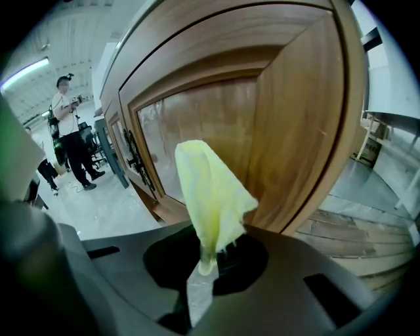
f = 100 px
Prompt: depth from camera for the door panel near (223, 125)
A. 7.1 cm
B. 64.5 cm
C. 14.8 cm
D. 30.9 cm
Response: A

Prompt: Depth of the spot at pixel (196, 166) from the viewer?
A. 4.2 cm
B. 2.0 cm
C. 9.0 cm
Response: C

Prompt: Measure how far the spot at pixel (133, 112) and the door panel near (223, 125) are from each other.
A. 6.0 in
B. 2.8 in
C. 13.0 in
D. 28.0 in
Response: A

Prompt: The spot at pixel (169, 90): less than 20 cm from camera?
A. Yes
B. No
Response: A

